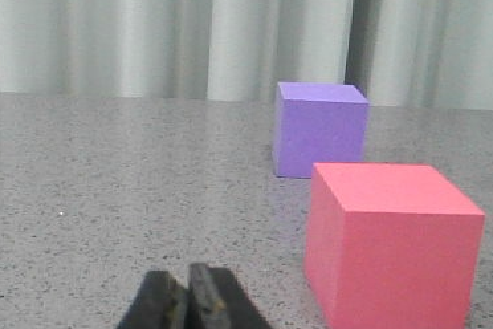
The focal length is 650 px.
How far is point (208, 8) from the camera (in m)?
0.693
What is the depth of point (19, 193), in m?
0.431
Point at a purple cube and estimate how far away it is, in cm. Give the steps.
Position in the image: (321, 117)
Edge pixels: (275, 129), (365, 132)
Size in pixels = √((365 − 275)² + (132 − 129)²) = 90 px
Actual size ≈ 6.4 cm
Distance from the camera = focal length × actual size / size in pixels = 650 × 6.4 / 90 = 46.2 cm
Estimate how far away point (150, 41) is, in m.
0.691
